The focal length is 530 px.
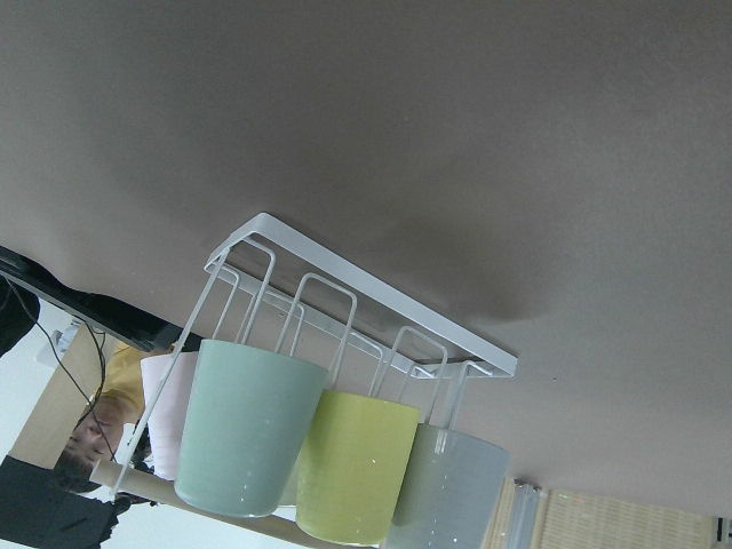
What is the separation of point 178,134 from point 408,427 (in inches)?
8.32

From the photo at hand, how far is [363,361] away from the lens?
1.909 ft

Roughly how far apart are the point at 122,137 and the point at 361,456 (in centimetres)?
22.7

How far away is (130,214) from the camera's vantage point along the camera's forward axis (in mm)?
408

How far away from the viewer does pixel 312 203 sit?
0.295 metres

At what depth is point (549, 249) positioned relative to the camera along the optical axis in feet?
0.845

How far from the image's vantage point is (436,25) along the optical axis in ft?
0.544

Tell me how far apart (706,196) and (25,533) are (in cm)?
136.4

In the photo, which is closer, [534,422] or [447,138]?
[447,138]

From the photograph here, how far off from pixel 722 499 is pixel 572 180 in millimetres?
589

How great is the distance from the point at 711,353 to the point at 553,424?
10.97 inches

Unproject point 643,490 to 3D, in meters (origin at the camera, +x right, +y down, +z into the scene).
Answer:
(0.365, 0.280, 0.700)

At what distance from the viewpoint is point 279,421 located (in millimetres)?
275

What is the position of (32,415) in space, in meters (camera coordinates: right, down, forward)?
(-0.731, 0.302, 1.160)

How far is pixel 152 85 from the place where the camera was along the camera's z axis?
9.69 inches

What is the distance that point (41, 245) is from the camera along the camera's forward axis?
594 mm

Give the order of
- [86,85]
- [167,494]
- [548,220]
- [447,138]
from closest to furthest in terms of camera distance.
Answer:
[447,138] < [548,220] < [86,85] < [167,494]

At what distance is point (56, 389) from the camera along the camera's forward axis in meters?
1.186

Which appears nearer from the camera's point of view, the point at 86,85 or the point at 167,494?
the point at 86,85

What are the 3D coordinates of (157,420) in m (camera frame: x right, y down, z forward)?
(-0.142, 0.097, 0.361)

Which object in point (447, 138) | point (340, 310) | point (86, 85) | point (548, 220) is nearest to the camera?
point (447, 138)

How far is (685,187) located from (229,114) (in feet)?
0.628

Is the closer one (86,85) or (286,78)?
(286,78)
